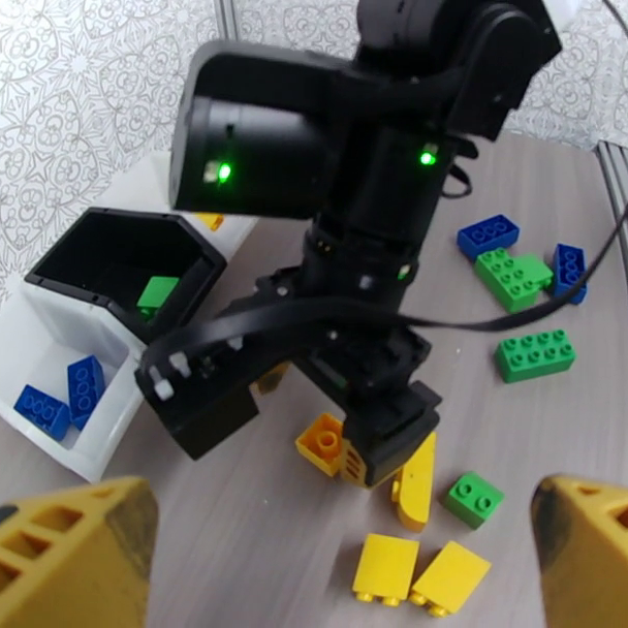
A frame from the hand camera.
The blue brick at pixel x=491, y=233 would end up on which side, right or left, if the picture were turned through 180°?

left

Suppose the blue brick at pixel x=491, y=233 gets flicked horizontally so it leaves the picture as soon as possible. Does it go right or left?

right

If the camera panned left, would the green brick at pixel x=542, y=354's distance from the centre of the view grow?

yes

